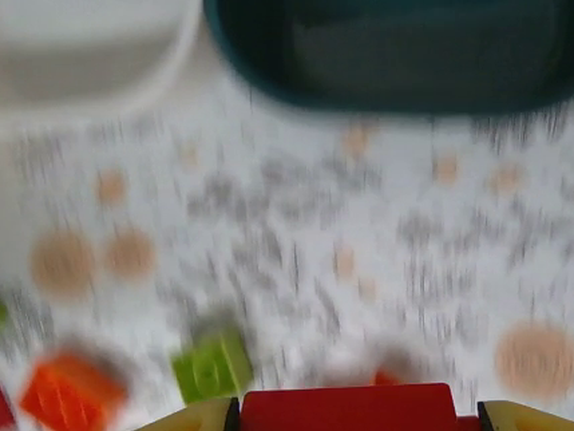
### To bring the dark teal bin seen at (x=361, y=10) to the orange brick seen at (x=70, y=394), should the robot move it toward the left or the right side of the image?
left

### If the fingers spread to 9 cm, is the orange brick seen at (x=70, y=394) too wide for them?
No.

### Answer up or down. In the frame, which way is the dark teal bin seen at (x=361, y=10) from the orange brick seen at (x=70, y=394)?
up

